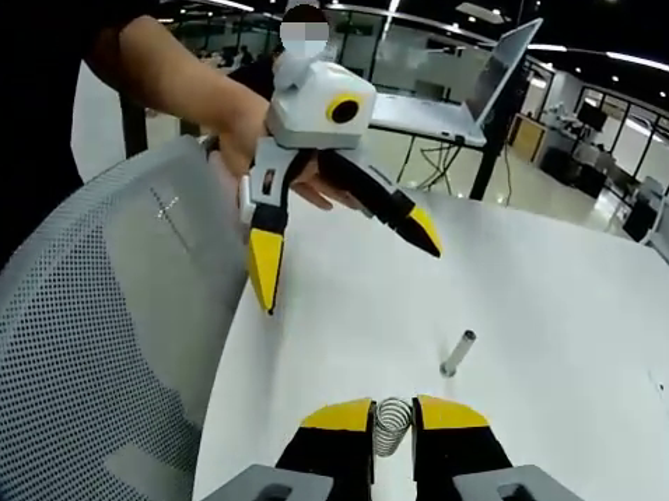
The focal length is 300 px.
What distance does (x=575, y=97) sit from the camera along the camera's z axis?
395.2cm

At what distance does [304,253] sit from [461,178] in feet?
9.05

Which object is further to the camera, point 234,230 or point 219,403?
point 234,230

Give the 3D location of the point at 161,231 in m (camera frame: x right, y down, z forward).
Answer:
(-0.161, -0.020, 0.241)

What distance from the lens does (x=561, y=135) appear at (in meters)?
3.58

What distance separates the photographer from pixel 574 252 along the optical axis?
0.47 metres

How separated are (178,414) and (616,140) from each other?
6.59 meters

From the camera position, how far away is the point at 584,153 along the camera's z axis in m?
3.49

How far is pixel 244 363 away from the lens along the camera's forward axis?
24.8 cm

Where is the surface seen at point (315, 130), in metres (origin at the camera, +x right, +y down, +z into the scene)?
(-0.016, -0.089, 0.210)

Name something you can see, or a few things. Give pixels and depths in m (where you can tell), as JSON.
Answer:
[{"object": "pin", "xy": [456, 351], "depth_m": 0.230}, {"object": "spring", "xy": [393, 423], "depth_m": 0.107}, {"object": "grey mesh chair", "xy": [80, 346]}]

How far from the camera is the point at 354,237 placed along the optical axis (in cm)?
42.4

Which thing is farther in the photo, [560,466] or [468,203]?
[468,203]

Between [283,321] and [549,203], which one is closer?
[283,321]

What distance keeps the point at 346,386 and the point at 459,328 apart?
147 mm

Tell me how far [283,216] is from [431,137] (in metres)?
0.36

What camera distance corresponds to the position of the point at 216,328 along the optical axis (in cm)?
28.4

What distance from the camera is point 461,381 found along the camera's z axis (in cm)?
24.4
